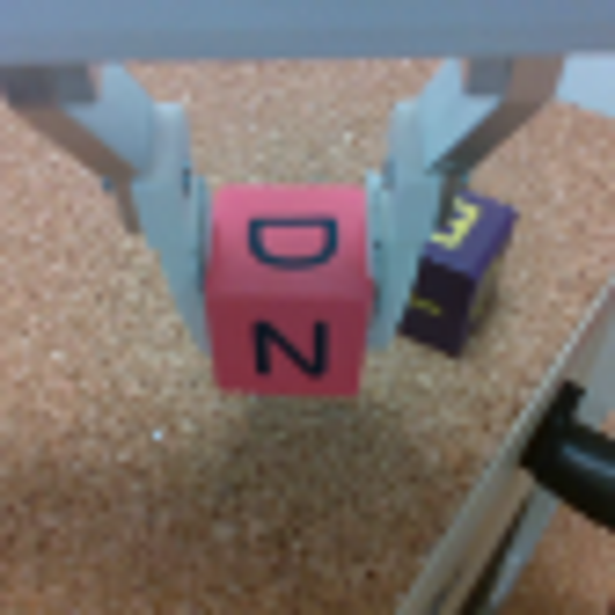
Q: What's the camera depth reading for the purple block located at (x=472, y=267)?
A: 22.4cm
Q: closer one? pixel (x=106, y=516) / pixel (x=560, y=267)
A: pixel (x=106, y=516)
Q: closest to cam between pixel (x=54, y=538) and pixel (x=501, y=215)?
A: pixel (x=54, y=538)
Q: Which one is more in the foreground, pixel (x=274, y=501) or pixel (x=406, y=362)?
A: pixel (x=274, y=501)
